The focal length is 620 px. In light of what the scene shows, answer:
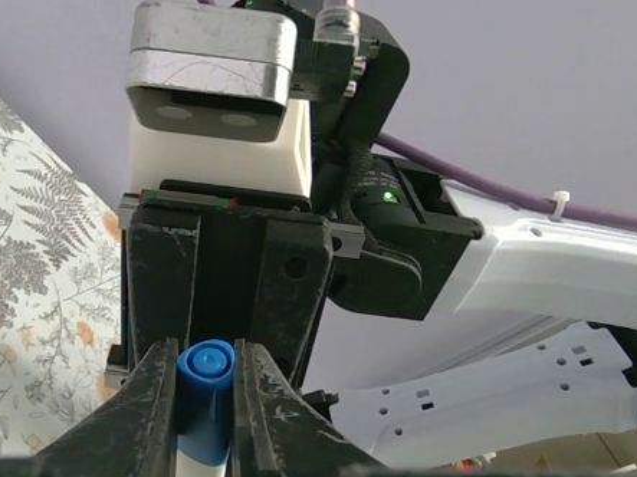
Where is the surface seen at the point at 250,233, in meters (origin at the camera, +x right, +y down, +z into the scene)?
(-0.022, -0.001, 0.192)

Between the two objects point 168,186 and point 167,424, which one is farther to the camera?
point 168,186

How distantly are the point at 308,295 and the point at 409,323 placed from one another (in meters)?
0.621

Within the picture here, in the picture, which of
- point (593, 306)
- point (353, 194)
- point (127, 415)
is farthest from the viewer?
point (593, 306)

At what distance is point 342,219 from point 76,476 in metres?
0.224

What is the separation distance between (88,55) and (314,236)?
1.697ft

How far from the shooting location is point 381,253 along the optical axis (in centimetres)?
28.3

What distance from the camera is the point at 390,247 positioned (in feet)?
0.958

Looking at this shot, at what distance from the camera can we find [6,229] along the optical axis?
1.603ft

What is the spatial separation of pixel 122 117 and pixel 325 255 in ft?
1.709

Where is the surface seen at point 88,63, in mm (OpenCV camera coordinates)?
(-236, -179, 615)

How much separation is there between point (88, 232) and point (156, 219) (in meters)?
0.455

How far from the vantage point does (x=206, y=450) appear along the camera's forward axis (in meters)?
0.128

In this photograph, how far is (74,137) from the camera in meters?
0.645

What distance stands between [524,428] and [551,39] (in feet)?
1.298

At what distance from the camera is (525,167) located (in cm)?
70.0

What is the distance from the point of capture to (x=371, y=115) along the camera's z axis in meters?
0.267

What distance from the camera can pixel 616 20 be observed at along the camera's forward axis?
2.106 feet

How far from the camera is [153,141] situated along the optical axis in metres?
0.188

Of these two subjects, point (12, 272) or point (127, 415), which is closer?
point (127, 415)

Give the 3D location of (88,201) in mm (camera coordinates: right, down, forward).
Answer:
(-244, -40, 630)

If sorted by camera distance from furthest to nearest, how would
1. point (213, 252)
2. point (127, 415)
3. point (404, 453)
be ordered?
1. point (404, 453)
2. point (213, 252)
3. point (127, 415)

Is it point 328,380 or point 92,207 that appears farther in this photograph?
point 328,380
